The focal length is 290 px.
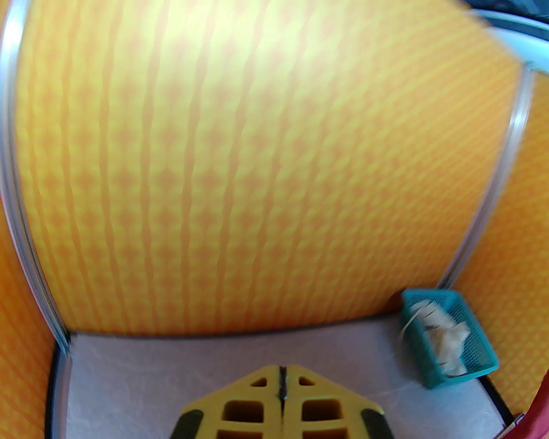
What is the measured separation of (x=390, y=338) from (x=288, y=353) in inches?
12.78

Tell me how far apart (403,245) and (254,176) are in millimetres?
454

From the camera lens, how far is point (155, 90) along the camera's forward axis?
0.375 meters

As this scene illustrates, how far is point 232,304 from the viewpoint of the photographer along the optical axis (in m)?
0.649

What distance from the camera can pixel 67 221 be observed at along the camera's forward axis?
433mm

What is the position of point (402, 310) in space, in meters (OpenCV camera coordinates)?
(0.392, 0.248, 0.793)

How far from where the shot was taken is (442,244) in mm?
770

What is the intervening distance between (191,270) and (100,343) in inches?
12.60

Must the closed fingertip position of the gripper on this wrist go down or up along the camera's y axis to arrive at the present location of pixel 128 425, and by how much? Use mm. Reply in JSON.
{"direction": "down", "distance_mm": 349}

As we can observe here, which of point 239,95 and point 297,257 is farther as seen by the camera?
point 297,257

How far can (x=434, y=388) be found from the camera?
0.589 meters

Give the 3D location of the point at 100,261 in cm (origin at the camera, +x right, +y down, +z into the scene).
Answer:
(-35.1, 6.4, 49.6)

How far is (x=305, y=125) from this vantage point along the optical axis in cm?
47.7

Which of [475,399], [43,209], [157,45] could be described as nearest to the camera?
[157,45]

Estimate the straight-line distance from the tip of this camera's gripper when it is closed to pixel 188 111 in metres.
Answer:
0.416

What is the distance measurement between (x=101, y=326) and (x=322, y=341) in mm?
575

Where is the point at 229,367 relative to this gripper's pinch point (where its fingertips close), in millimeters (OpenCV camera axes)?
(-100, 273, 513)

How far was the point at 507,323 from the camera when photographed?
1.995 ft

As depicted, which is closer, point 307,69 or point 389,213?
point 307,69

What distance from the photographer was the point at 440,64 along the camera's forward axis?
0.465m

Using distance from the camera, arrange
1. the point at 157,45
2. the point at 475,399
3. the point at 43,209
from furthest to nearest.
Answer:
the point at 475,399 > the point at 43,209 > the point at 157,45

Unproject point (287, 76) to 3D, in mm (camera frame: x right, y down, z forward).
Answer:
(20, -251, 422)

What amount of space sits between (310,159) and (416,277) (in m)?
0.559

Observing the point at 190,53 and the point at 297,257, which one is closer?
the point at 190,53

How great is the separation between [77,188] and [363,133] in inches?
21.31

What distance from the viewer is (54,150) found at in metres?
0.361

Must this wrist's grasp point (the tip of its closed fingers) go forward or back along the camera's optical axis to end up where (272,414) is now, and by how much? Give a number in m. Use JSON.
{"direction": "back", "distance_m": 0.031}
